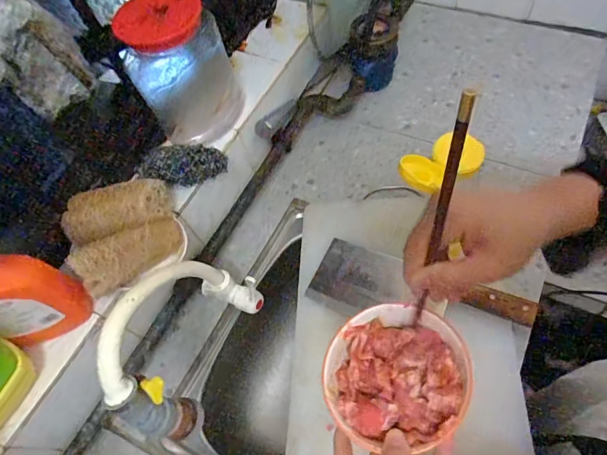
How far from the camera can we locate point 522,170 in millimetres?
666

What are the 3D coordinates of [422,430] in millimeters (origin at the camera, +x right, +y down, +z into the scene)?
(87, 148, 304)

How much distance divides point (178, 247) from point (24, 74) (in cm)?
22.3

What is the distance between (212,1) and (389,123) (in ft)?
1.169

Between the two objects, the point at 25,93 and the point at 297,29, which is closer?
the point at 25,93

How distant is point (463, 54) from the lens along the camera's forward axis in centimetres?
79.2

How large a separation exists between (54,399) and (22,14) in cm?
39.5

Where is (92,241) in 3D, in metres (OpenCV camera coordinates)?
(-0.223, 0.015, 0.473)

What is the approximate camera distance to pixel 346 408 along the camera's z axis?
1.056ft

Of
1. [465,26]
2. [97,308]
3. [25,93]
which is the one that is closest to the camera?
[25,93]

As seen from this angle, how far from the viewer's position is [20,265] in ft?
1.444

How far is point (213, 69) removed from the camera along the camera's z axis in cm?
55.6

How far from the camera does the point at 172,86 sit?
515mm

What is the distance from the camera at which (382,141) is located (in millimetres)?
710

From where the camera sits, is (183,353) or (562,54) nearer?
(183,353)

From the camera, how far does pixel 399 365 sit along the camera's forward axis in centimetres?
32.6

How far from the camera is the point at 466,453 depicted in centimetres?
49.3

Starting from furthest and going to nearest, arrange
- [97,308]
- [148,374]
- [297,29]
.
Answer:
1. [297,29]
2. [148,374]
3. [97,308]

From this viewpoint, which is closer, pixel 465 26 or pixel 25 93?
pixel 25 93

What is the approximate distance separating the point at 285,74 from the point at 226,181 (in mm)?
200

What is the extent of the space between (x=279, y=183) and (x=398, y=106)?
9.91 inches

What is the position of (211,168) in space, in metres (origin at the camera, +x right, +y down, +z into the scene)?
(-0.117, -0.075, 0.557)

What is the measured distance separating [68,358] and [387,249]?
41.5cm
